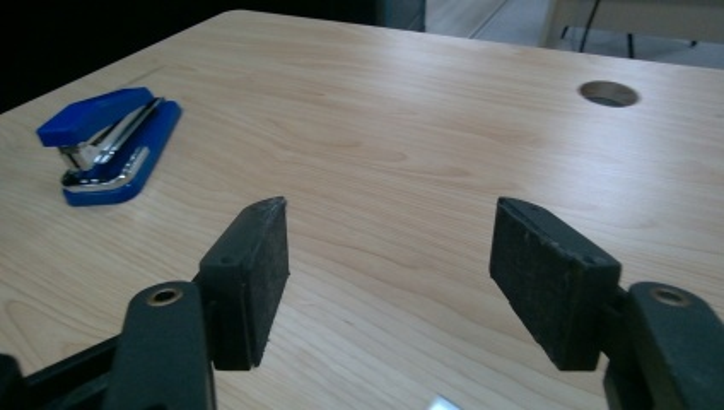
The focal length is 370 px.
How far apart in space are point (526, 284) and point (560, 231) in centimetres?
1.4

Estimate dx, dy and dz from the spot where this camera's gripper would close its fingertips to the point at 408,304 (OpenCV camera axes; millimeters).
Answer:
(17, 48, 89)

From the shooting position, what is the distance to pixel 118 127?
298 mm

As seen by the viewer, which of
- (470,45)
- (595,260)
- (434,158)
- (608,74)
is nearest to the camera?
(595,260)

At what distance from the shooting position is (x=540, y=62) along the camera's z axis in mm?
397

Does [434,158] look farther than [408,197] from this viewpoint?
Yes

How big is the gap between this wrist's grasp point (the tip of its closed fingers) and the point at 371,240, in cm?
12.4

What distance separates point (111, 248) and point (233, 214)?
0.263 ft

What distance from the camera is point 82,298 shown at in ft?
0.715

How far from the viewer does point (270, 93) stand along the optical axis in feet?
1.259

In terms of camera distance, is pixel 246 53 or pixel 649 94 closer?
pixel 649 94

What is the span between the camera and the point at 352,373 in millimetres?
177

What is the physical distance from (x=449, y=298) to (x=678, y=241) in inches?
5.66

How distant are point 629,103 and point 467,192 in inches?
7.67

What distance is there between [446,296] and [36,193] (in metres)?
0.321

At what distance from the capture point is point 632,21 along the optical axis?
1160 millimetres

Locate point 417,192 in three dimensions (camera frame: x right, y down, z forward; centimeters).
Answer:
(4.0, -0.9, 26.4)

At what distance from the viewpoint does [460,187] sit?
0.265 meters

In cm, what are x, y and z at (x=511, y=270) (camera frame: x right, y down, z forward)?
(3.7, 1.6, 9.0)

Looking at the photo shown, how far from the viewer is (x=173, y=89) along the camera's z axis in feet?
1.327

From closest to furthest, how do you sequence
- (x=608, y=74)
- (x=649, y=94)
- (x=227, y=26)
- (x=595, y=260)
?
1. (x=595, y=260)
2. (x=649, y=94)
3. (x=608, y=74)
4. (x=227, y=26)

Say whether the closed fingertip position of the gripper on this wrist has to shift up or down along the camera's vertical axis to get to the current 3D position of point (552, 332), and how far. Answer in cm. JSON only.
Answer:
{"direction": "down", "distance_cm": 1.9}

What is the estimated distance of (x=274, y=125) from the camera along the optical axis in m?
0.339

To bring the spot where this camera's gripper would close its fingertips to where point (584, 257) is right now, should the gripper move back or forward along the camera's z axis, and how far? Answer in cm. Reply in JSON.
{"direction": "back", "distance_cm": 4.3}

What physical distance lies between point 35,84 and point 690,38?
1705 mm

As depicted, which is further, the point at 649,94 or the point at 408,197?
the point at 649,94

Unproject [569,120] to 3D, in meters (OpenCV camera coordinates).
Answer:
(0.178, -0.072, 0.315)
